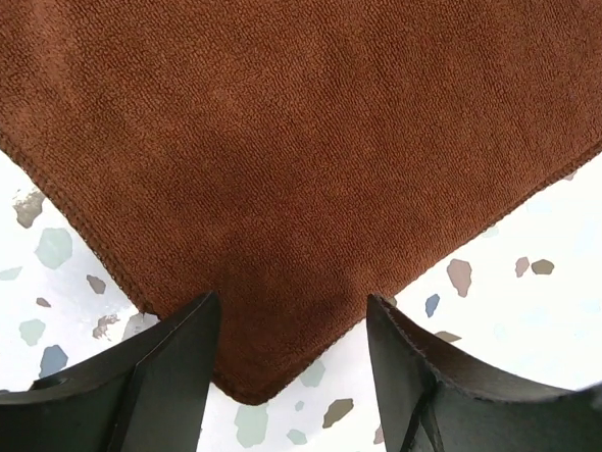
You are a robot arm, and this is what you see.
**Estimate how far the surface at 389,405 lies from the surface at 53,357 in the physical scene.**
13 cm

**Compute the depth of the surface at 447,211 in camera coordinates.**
16 cm

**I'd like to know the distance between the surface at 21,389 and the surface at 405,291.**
16 cm

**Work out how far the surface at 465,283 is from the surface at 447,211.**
4 cm

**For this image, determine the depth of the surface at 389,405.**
11 cm

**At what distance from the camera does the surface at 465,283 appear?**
18 cm

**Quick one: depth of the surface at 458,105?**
16 cm

